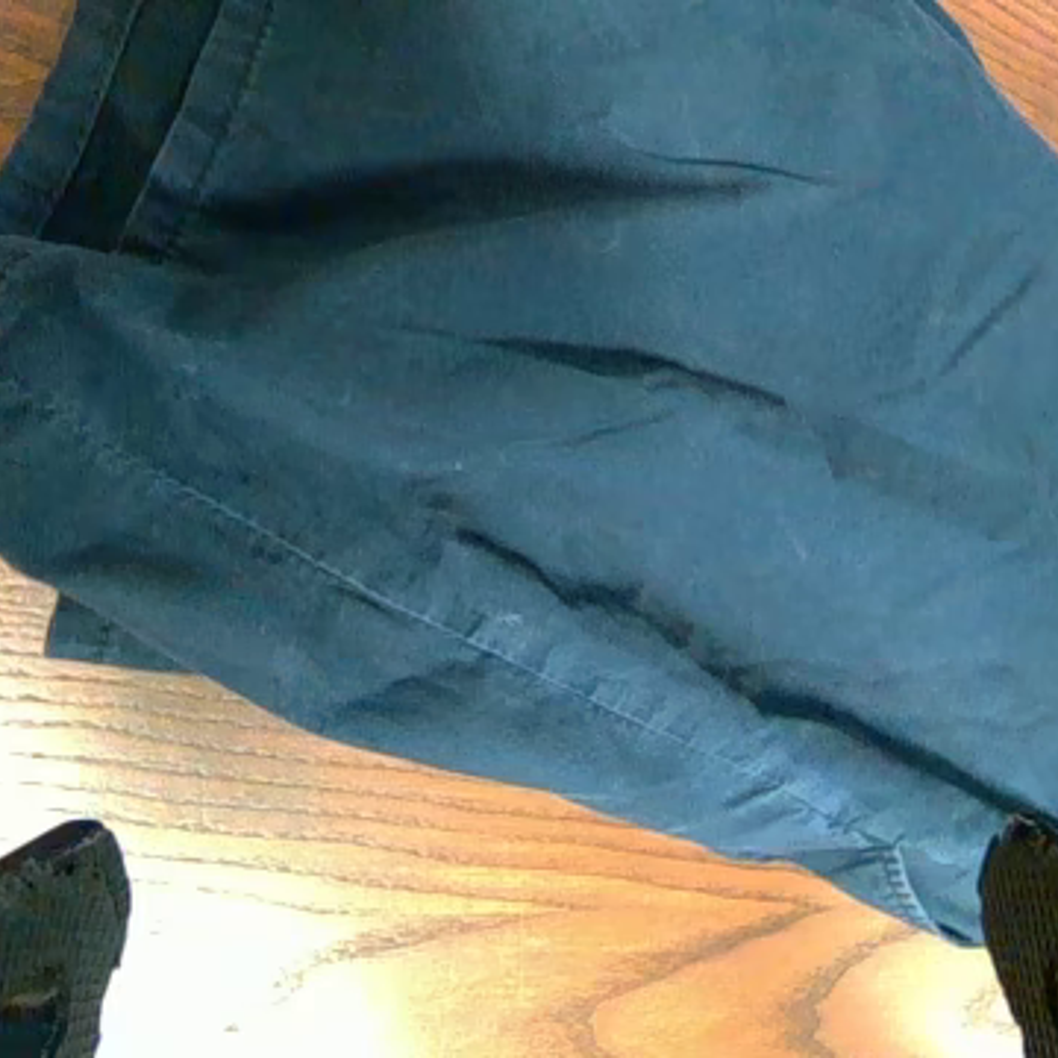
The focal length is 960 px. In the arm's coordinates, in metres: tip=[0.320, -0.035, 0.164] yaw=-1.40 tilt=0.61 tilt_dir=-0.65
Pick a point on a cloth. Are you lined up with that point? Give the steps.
Cloth: at (559, 377)
Where the gripper would land if it went straight down: (260, 633)
Error right in the image ≈ 0.083 m
Error up in the image ≈ 0.068 m
Image right, in the arm's axes = (cos(yaw), sin(yaw)) = (cos(-1.40), sin(-1.40)) = (0.170, -0.985)
Image up, in the arm's axes = (-sin(yaw), cos(yaw)) = (0.985, 0.170)
Move = error right · image right + error up · image up = 0.083 · (0.170, -0.985) + 0.068 · (0.985, 0.170) = (0.081, -0.070) m
New position = tip + move = (0.320, -0.035) + (0.081, -0.070) = (0.401, -0.105) m
Distance to move = √(0.081² + (-0.070)²) = 0.107 m
Lined up (within 0.02 m)? 0.107 ≥ 0.02, so no
